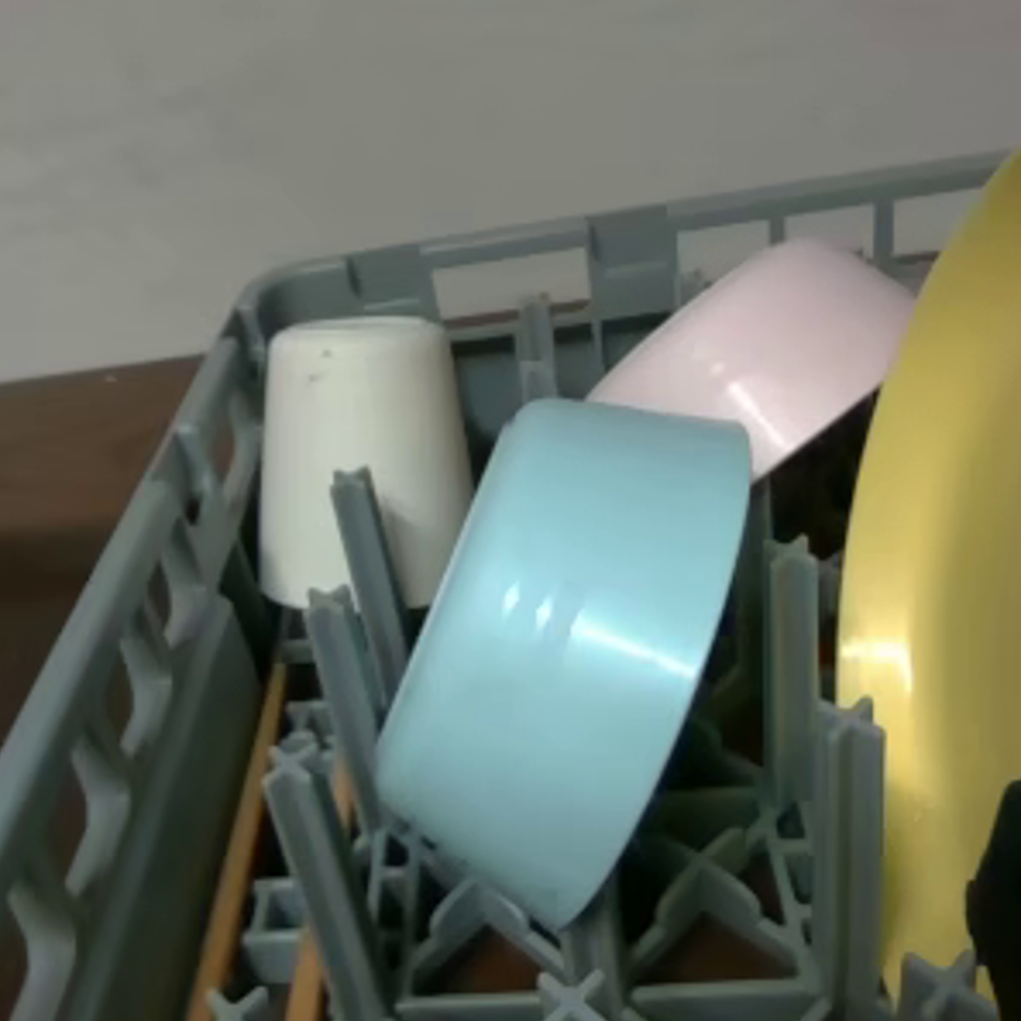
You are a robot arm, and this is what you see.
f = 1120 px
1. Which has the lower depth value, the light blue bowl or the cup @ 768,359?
Should be the light blue bowl.
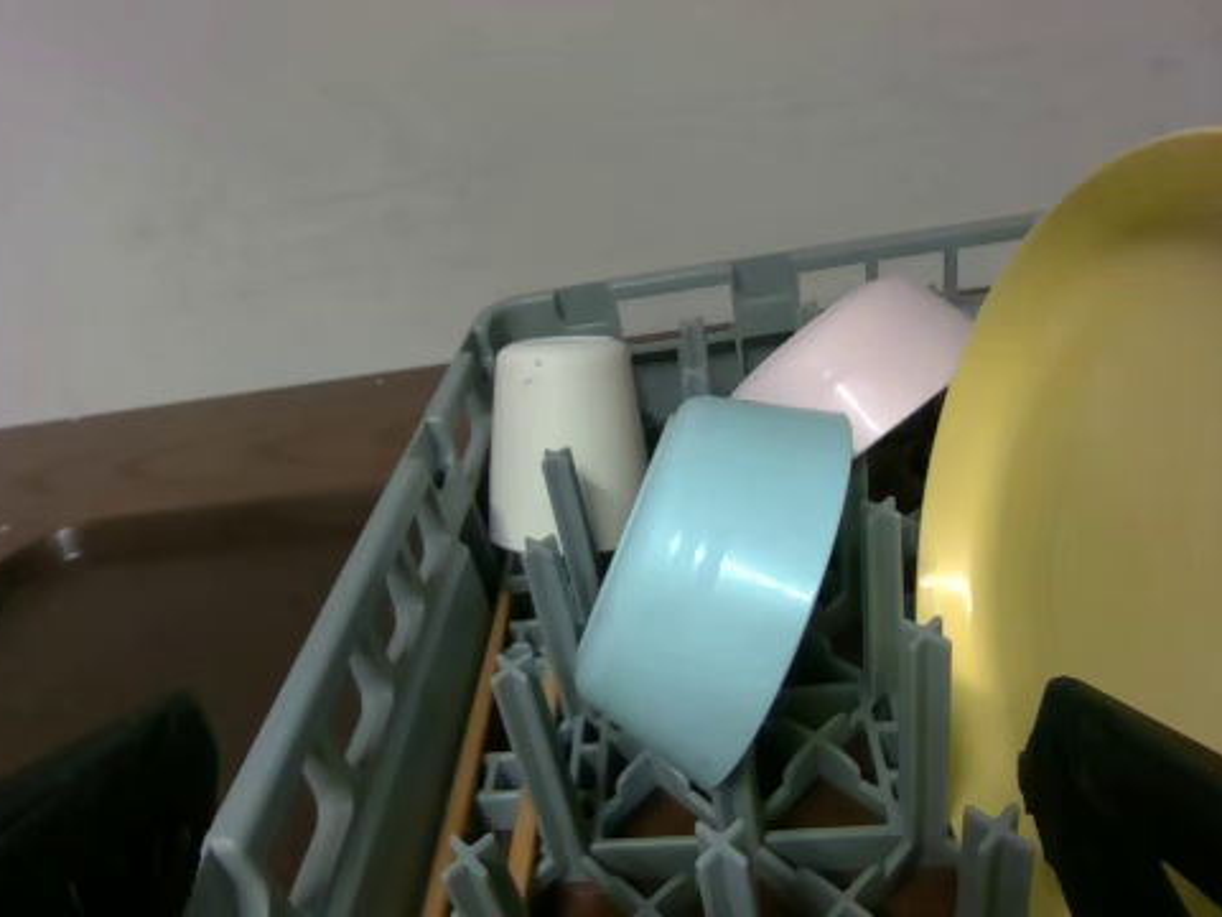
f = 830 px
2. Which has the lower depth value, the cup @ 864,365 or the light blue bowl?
Should be the light blue bowl.
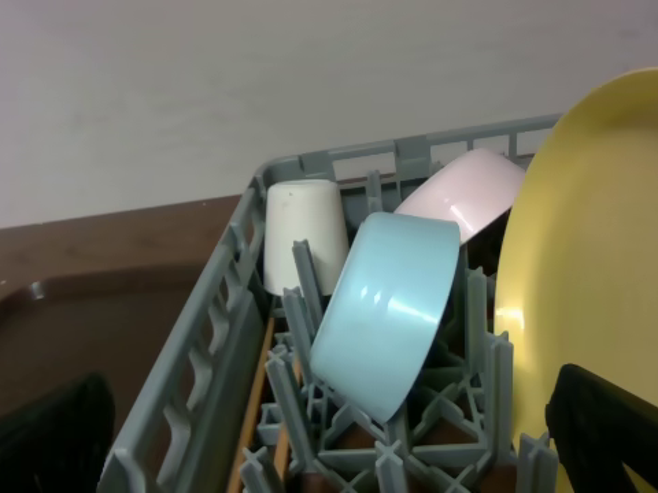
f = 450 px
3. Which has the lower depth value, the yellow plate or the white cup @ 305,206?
Should be the yellow plate.
